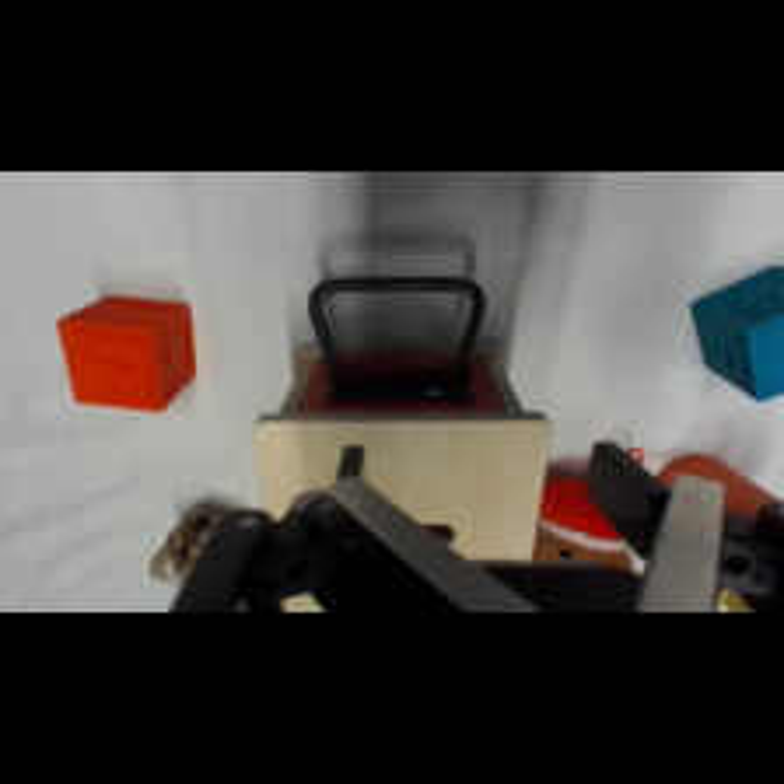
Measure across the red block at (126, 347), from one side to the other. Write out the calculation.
Real size: about 7.3 cm
Opposite edges: (126, 299), (126, 407)
Size in pixels = 407 - 299 = 108 px
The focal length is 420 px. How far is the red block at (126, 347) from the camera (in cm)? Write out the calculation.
Distance = focal length * real size / size in pixels = 420 * 7.3 / 108 = 28.4 cm
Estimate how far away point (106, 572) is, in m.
0.420
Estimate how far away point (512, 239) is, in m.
0.281
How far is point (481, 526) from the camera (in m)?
0.245
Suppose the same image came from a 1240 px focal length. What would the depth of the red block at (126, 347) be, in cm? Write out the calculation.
Distance = focal length * real size / size in pixels = 1240 * 7.3 / 108 = 83.8 cm
